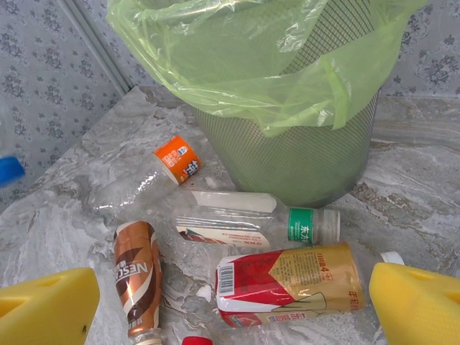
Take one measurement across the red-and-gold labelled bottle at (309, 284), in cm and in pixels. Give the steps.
True size: about 6.5 cm
Edges: (305, 247), (314, 316)
Size in the image = sqrt((314 - 305)^2 + (316 - 247)^2) = 70 px
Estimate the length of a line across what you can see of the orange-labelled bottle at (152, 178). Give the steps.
True size: about 7.0 cm
Edges: (140, 163), (167, 195)
Size in the image = sqrt((167 - 140)^2 + (195 - 163)^2) = 42 px
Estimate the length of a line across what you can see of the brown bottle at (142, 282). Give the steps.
True size: about 5.4 cm
Edges: (115, 284), (161, 282)
Size in the image = sqrt((161 - 115)^2 + (284 - 282)^2) = 46 px
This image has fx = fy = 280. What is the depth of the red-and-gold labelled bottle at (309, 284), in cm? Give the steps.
Distance = focal length * true size / size in the image = 280 * 6.5 / 70 = 26.0 cm
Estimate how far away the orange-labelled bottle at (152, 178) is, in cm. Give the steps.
Distance = focal length * true size / size in the image = 280 * 7.0 / 42 = 46.7 cm
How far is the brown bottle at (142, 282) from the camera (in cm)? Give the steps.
Distance = focal length * true size / size in the image = 280 * 5.4 / 46 = 32.9 cm
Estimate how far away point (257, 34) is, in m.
0.181
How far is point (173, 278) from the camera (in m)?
0.373
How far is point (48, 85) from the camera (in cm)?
68.6
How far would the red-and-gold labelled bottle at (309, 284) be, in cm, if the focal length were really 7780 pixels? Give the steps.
Distance = focal length * true size / size in the image = 7780 * 6.5 / 70 = 722.4 cm
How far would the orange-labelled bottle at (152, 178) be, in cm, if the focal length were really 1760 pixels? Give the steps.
Distance = focal length * true size / size in the image = 1760 * 7.0 / 42 = 293.3 cm
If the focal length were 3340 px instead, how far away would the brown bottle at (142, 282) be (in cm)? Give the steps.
Distance = focal length * true size / size in the image = 3340 * 5.4 / 46 = 392.1 cm
